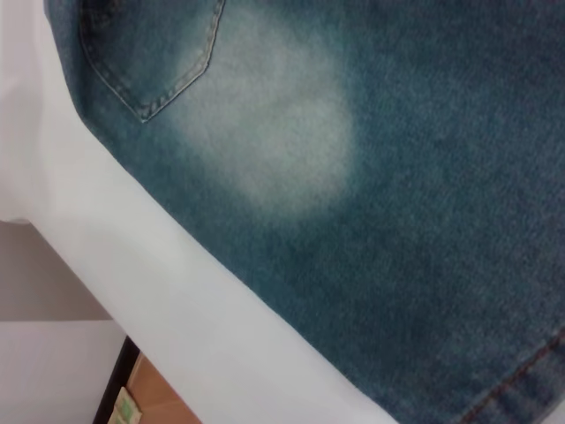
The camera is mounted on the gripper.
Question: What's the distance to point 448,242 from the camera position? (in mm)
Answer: 213

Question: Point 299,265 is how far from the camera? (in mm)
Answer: 258

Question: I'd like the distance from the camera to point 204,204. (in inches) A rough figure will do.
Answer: 12

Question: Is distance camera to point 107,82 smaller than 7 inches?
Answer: Nope

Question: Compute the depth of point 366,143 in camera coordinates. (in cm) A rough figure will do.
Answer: 24

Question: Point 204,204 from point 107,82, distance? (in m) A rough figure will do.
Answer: 0.14

